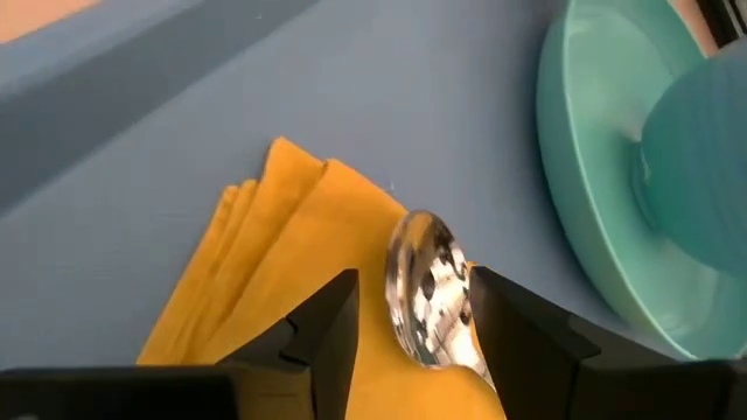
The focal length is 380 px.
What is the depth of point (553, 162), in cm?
18.1
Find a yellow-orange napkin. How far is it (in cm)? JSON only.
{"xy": [301, 223], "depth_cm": 11.5}
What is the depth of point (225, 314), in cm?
10.2
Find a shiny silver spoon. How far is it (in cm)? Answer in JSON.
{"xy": [426, 263], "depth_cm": 12.1}
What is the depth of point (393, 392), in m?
0.13
